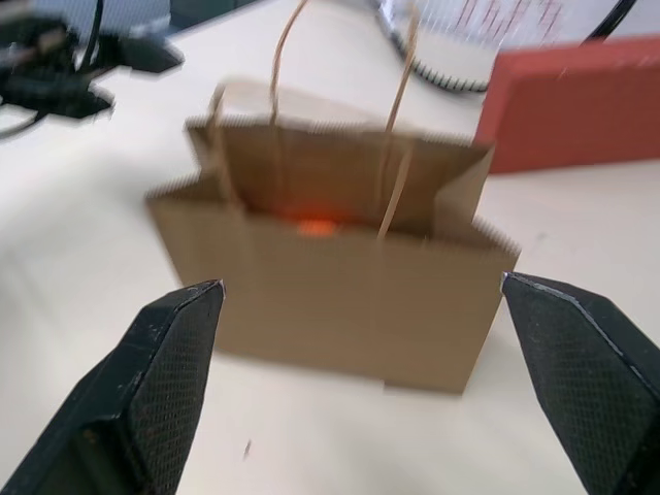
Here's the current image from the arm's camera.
additional distance pixel column 68, row 42 beyond pixel column 605, row 427: 0.201 meters
camera range to pixel column 385, row 271: 0.209 meters
camera depth of pixel column 157, row 199: 0.217 meters
camera range to pixel column 542, row 316: 0.084 meters
